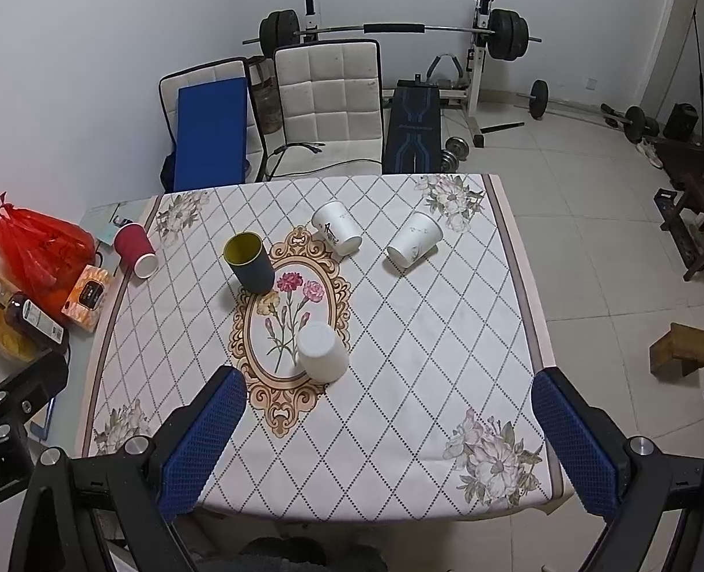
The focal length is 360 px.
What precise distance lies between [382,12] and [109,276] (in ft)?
6.989

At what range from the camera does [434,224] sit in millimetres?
633

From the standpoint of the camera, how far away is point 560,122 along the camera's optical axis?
214.1 cm

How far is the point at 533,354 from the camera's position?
0.544 m

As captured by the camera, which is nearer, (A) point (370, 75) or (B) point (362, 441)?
(B) point (362, 441)

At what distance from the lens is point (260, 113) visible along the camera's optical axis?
2196mm

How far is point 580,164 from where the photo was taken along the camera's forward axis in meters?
1.872

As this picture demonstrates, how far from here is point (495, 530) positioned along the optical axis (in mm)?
940

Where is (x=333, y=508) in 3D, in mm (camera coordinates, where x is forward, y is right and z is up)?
(451, -34, -328)

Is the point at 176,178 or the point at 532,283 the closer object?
the point at 532,283

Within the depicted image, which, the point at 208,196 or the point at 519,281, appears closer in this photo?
the point at 519,281

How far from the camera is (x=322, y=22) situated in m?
1.814

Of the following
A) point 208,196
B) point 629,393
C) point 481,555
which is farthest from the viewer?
point 629,393

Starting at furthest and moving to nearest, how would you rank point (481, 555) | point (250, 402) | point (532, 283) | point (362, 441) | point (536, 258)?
point (536, 258)
point (481, 555)
point (532, 283)
point (250, 402)
point (362, 441)

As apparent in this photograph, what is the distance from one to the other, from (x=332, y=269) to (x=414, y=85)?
190.8 cm

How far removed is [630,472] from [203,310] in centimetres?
70.2

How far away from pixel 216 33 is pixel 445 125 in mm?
1581

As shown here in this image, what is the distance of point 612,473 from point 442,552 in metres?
1.247

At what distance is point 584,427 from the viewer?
0.248 feet

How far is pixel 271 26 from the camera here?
1564mm

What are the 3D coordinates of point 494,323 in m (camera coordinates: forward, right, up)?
(0.585, 0.247, -0.068)

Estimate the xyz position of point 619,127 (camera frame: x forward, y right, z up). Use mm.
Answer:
(2105, 2198, 1313)

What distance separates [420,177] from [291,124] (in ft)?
2.641
